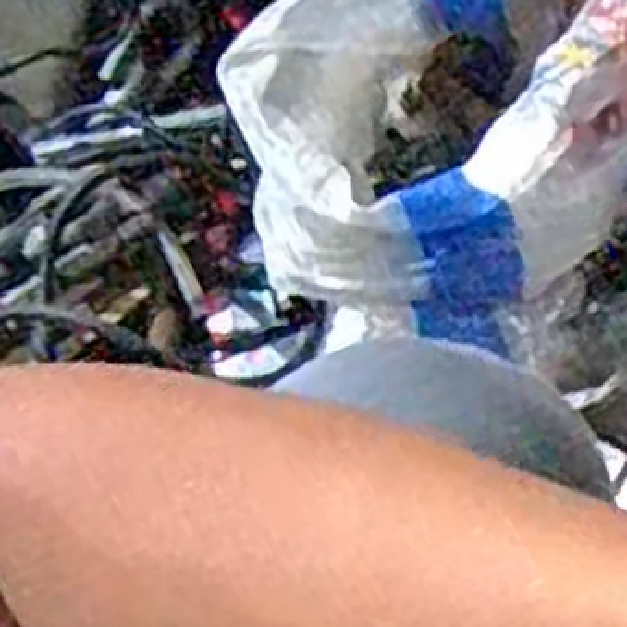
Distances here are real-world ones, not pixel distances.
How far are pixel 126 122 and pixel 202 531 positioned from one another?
538 millimetres

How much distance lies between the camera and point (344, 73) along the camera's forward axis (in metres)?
0.789

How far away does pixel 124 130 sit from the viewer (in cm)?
81.5

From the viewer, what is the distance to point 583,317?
76.0 centimetres

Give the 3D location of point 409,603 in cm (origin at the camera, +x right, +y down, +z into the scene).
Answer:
(2.1, 6.1, 29.3)

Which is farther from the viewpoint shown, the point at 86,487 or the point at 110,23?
the point at 110,23

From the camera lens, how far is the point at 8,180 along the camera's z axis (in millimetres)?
814

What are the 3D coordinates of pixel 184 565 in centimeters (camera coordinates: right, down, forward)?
(-2.9, 5.6, 31.2)

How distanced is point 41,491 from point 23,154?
52.3 centimetres

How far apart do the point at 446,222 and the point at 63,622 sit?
0.426 metres

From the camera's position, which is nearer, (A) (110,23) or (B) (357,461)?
(B) (357,461)

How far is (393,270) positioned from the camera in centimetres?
73.2

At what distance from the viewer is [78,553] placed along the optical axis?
0.322 meters

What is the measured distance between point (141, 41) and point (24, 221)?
0.130m

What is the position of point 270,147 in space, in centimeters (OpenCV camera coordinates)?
(-2.2, -8.7, 71.6)

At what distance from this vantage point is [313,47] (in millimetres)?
753

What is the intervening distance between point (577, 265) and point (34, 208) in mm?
317

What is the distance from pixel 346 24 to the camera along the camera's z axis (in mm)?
760

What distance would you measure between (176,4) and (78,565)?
563 millimetres

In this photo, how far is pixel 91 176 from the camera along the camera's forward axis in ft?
2.663
